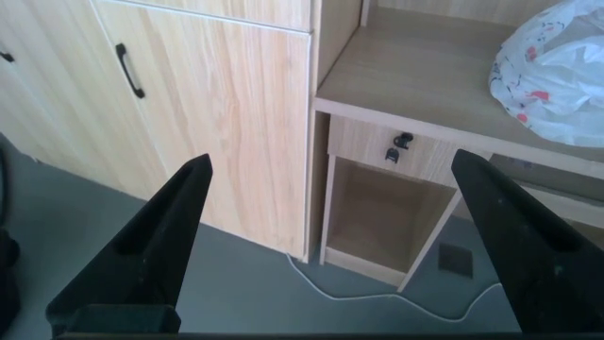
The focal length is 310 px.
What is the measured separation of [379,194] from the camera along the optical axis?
3.487 feet

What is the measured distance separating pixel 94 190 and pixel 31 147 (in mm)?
248

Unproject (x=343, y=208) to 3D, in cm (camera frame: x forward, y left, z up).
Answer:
(102.4, -13.0, -10.0)

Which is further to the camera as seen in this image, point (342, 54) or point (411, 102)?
point (342, 54)

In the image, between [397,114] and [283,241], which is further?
[283,241]

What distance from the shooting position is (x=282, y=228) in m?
0.87

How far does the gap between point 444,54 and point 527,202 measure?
630 mm

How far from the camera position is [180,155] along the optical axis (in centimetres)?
79.4

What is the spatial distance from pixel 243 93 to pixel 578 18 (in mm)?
600

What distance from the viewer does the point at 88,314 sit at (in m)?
0.07

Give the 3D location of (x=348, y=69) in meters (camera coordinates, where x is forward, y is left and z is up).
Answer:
(0.589, -0.084, 0.205)

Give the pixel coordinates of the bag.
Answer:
(557, 66)

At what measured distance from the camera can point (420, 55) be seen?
0.63 metres

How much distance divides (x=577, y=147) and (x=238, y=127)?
0.57 meters

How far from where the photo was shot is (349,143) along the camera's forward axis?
1.925 feet

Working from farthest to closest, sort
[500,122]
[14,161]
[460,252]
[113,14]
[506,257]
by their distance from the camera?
[14,161]
[460,252]
[113,14]
[500,122]
[506,257]

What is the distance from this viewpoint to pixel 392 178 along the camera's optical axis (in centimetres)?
109.9

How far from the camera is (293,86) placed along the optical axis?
1.739ft
